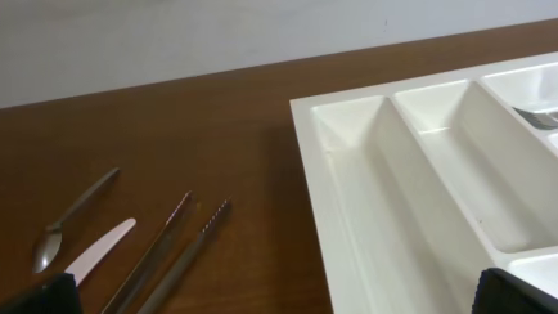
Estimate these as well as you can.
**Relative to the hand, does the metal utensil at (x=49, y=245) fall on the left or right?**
From what I can see, left.

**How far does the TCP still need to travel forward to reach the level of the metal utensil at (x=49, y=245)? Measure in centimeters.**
The metal utensil at (x=49, y=245): 21.2 cm.

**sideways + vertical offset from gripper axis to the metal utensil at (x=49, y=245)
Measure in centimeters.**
You'd move 19.9 cm left and 16.2 cm down.

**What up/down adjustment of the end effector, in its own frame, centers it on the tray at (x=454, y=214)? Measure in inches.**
Move the gripper 3.5 in down.

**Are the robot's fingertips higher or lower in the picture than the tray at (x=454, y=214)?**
In the picture, the robot's fingertips appear lower than the tray at (x=454, y=214).

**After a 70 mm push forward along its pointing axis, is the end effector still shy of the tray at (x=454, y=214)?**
Yes.

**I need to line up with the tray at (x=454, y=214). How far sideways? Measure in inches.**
4.5 in right or so.

